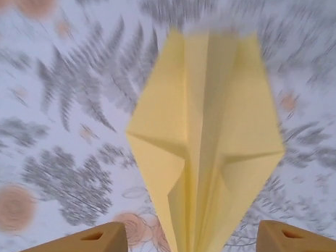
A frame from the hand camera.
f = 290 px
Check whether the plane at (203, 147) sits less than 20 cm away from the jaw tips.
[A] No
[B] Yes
[B]
